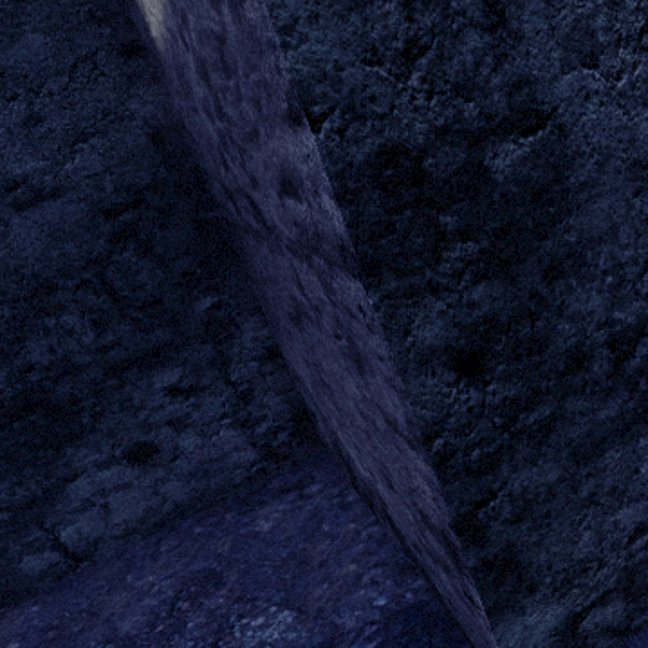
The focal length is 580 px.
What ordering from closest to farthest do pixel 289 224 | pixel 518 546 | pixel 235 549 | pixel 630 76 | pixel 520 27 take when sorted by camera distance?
pixel 520 27
pixel 630 76
pixel 518 546
pixel 289 224
pixel 235 549

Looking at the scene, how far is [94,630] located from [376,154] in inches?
121

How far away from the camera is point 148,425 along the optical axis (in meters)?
3.80

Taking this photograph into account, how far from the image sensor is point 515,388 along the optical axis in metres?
1.54

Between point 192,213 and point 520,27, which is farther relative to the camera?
point 192,213

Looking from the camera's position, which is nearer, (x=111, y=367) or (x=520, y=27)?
(x=520, y=27)

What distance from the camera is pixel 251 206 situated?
245 cm

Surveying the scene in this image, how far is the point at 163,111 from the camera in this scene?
3538 mm

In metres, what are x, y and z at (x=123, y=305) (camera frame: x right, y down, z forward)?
(-1.16, -0.08, 3.65)

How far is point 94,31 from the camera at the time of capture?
341 centimetres

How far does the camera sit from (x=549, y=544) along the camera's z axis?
5.50 ft

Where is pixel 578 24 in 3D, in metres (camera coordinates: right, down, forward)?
(0.62, -0.72, 1.41)

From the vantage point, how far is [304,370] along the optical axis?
323cm

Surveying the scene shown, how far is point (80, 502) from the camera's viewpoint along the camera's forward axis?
377 cm

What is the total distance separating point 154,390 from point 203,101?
1.94 m

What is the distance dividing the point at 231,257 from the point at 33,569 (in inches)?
91.9

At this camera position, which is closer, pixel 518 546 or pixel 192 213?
pixel 518 546

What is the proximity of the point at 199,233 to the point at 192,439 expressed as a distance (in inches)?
51.9

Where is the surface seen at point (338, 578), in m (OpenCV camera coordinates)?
(0.08, 1.28, 2.79)

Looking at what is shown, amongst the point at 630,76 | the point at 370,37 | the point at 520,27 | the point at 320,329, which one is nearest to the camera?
the point at 370,37

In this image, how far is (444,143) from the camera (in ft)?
4.50

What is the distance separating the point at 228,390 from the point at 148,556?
3.78 ft

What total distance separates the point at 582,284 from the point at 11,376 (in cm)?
324
